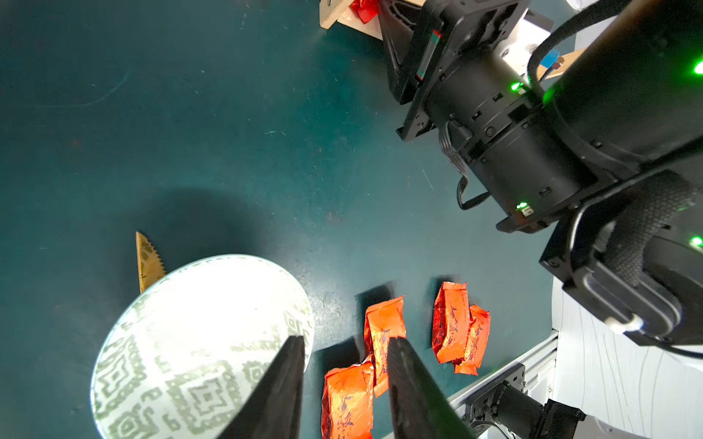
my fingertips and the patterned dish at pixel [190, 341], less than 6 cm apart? No
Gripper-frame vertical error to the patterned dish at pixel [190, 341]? 6.8 cm down
